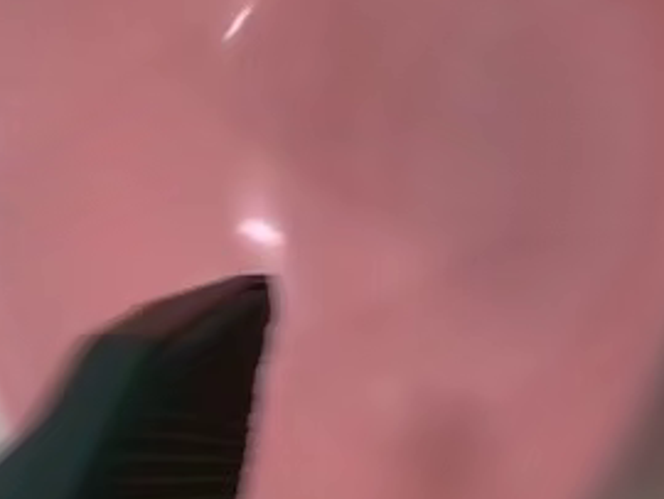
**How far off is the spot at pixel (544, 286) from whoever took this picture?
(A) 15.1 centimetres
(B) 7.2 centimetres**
(A)

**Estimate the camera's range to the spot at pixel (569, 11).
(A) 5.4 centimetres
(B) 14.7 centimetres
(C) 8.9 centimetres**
(B)

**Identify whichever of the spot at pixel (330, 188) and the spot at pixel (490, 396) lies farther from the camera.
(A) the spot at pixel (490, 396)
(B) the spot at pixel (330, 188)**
(B)

